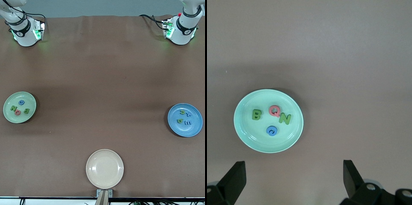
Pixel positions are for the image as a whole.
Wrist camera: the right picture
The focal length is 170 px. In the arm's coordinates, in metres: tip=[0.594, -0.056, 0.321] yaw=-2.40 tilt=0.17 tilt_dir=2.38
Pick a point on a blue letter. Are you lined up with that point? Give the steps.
Blue letter: at (271, 131)
Going straight down, the gripper lands at: (299, 92)
Error right in the image ≈ -0.084 m
Error up in the image ≈ -0.116 m
Image right, in the arm's axes = (cos(yaw), sin(yaw)) = (cos(-2.40), sin(-2.40)) = (-0.737, -0.675)
Image up, in the arm's axes = (-sin(yaw), cos(yaw)) = (0.675, -0.737)
Move = error right × image right + error up × image up = -0.084 × (-0.737, -0.675) + (-0.116) × (0.675, -0.737) = (-0.016, 0.142) m
New position = tip + move = (0.594, -0.056) + (-0.016, 0.142) = (0.578, 0.086) m
Distance to move = √((-0.016)² + 0.142²) = 0.143 m
Lined up (within 0.02 m)? 0.143 ≥ 0.02, so no
